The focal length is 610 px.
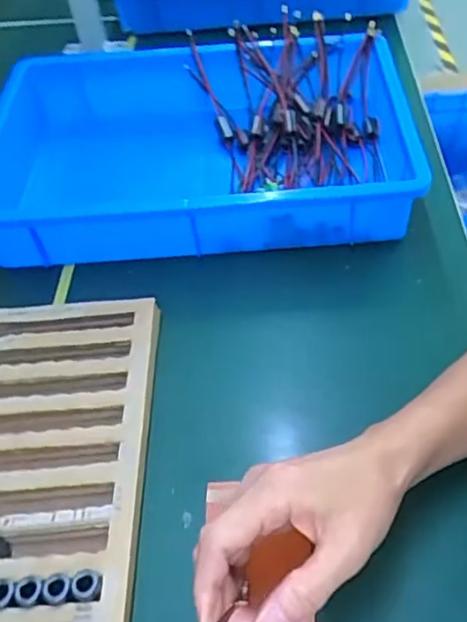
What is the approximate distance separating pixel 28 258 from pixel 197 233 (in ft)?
0.536

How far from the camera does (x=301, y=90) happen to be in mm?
702

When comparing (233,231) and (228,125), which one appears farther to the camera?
(228,125)

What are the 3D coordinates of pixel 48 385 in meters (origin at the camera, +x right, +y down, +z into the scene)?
(-0.147, 0.059, 0.497)

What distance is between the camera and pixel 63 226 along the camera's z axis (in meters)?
0.552

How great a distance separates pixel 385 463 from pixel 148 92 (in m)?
0.531

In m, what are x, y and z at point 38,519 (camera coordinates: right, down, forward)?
(-0.134, 0.144, 0.429)

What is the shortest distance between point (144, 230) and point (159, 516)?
25.3 centimetres

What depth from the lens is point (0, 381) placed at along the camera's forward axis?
499mm

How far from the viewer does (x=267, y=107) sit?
72.4cm

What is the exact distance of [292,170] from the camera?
0.651m

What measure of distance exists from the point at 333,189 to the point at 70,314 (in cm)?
25.4

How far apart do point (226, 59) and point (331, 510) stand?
534 millimetres

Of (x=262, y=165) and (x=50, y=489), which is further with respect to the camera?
(x=262, y=165)

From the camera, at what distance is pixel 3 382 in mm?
499

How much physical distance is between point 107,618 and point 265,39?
0.595 m

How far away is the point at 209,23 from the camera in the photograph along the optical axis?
84.9cm

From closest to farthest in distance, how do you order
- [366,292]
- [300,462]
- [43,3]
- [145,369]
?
[300,462], [145,369], [366,292], [43,3]

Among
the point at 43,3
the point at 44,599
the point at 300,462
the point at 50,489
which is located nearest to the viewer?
the point at 300,462

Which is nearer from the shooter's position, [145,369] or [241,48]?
[145,369]

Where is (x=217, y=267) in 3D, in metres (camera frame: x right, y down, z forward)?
(-0.015, -0.043, 0.592)

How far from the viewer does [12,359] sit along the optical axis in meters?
0.514

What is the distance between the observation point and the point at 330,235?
579 mm
